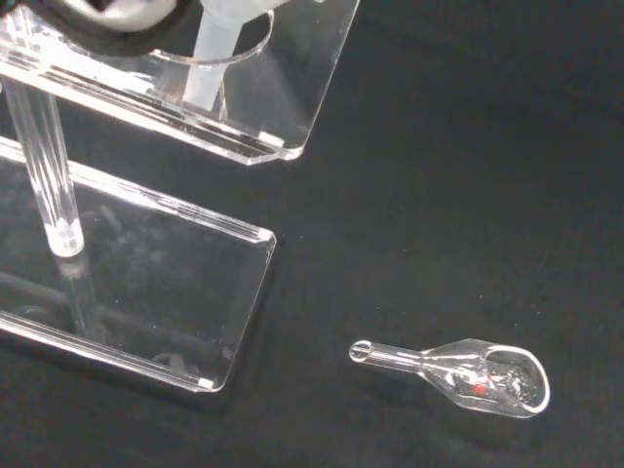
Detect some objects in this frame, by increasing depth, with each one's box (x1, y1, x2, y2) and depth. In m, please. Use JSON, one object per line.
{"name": "clear glass test tube", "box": [3, 79, 84, 257], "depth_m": 0.222}
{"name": "clear acrylic rack", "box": [0, 0, 358, 392], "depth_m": 0.309}
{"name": "clear glass flask", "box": [350, 339, 550, 418], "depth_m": 0.311}

